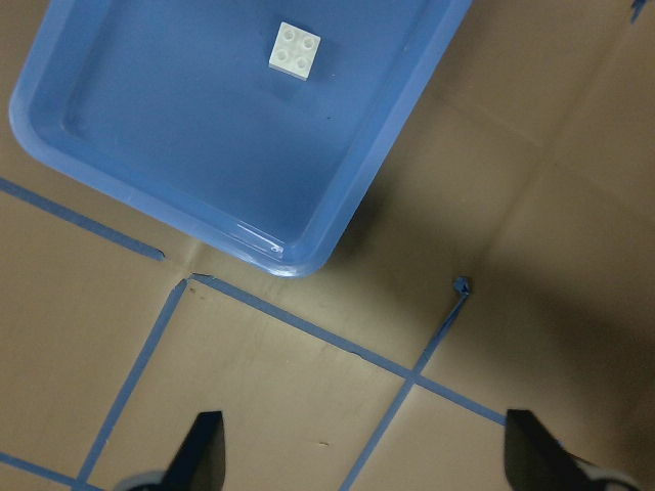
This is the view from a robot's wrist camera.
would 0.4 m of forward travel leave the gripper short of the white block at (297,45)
no
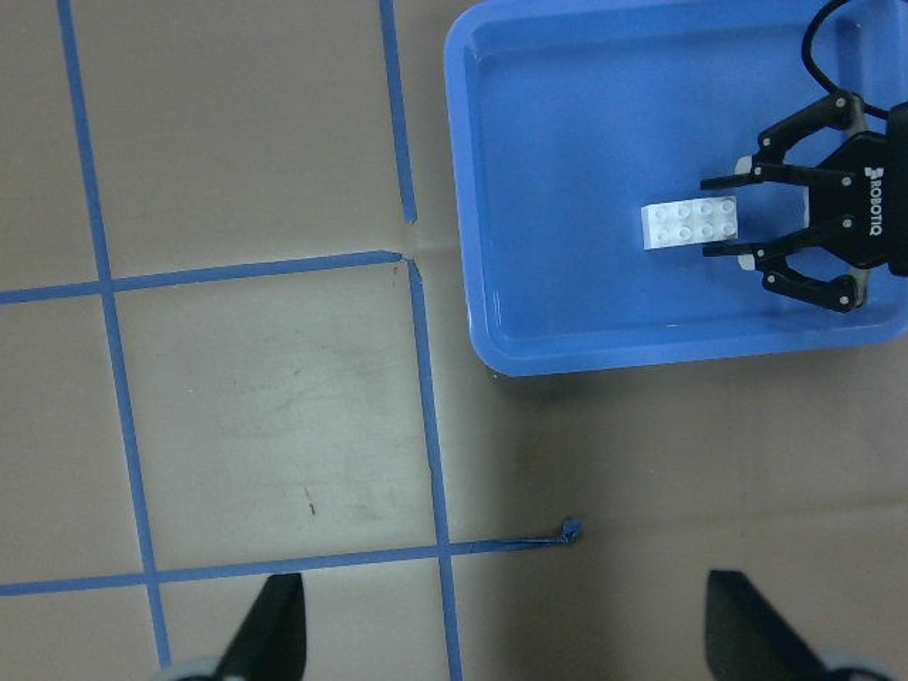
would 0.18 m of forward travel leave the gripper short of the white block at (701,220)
yes
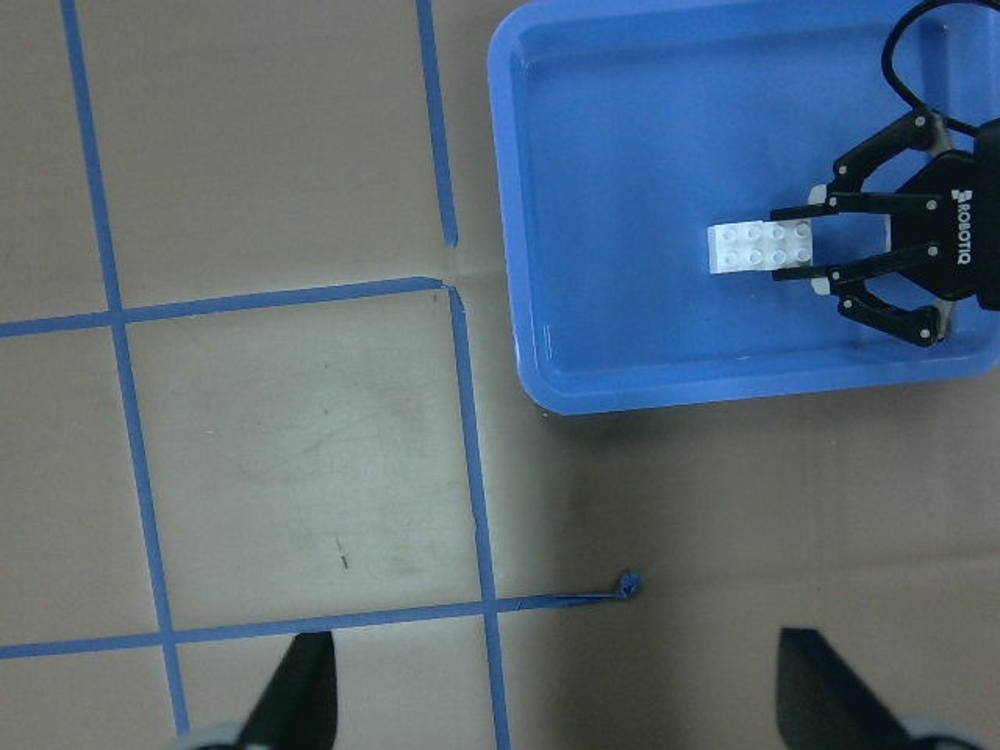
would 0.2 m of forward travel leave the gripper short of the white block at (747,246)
yes
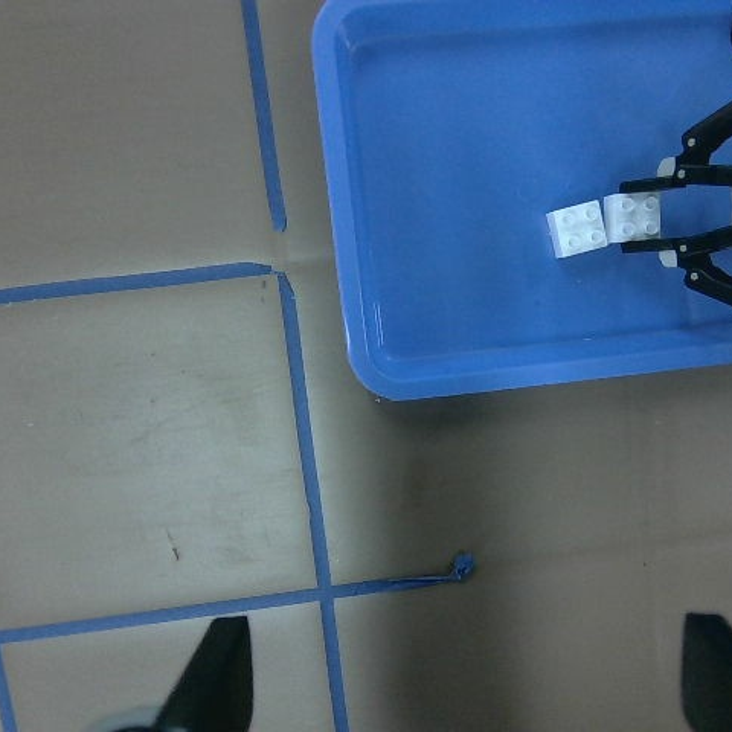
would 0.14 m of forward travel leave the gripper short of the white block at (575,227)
yes
